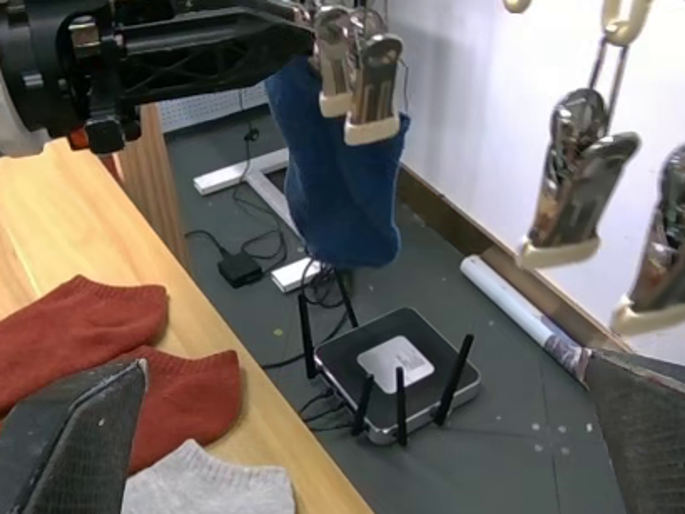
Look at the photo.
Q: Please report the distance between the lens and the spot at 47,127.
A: 252 millimetres.
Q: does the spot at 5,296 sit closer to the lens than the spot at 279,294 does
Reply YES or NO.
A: YES.
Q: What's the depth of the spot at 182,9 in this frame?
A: 252 millimetres.
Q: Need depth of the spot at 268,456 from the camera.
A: 368 millimetres.
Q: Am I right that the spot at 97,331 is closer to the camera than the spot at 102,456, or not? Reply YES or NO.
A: NO.
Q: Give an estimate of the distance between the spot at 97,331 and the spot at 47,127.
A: 214 millimetres.
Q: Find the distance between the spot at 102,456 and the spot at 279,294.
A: 1286 millimetres.
